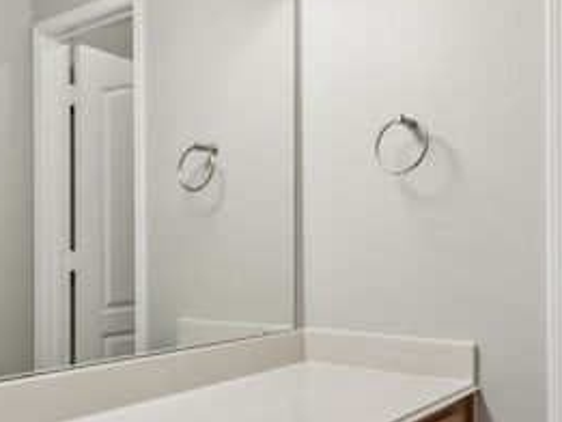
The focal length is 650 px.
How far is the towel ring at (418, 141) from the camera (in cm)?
170.2
